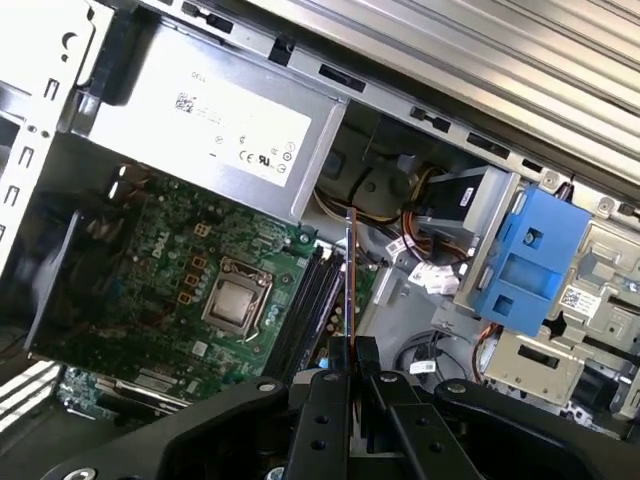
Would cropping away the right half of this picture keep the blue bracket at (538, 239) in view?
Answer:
no
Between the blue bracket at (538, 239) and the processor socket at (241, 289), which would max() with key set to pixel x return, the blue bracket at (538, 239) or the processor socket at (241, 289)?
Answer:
the blue bracket
